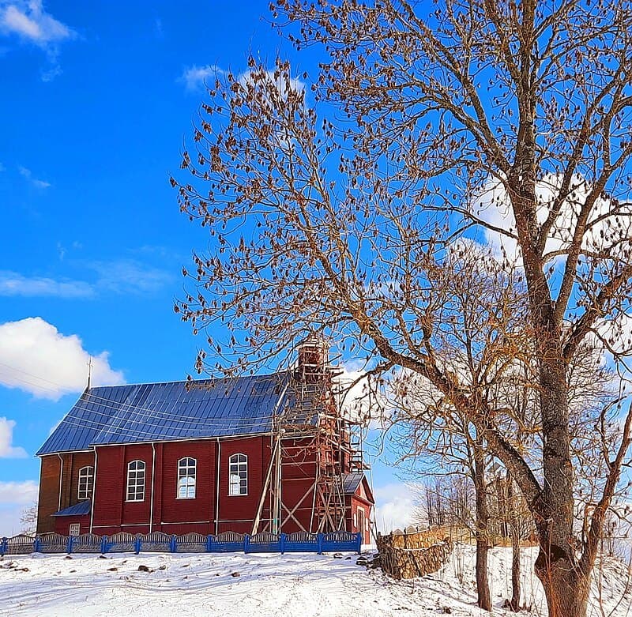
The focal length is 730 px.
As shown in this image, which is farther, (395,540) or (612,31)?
(395,540)

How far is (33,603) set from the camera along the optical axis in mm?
17297

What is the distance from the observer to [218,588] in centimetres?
1900

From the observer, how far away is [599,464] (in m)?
8.83

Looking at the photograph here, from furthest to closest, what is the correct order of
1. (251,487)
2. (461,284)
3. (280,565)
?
(251,487) → (280,565) → (461,284)

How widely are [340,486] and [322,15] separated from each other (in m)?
24.0

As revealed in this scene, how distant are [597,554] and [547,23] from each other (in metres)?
6.57

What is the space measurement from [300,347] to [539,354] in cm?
271

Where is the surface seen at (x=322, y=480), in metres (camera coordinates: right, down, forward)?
(0.27, 7.01, 29.78)

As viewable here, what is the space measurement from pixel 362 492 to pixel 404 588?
1379 centimetres

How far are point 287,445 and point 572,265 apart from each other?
2362cm

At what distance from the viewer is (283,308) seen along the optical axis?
821 centimetres

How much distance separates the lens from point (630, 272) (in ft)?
26.1

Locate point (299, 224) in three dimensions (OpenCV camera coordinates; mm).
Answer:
(-189, -933, 8156)

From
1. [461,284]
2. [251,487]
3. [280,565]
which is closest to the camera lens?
[461,284]

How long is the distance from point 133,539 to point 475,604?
45.7 feet

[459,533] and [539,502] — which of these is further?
[459,533]

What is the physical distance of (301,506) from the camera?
31.2 m

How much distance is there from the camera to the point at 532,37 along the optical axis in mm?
9125

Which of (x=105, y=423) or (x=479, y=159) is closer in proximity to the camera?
(x=479, y=159)

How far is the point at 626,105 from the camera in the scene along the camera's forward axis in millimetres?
9039

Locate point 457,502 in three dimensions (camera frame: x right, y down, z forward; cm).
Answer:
(382, 524, 1983)

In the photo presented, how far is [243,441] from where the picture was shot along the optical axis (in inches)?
1304
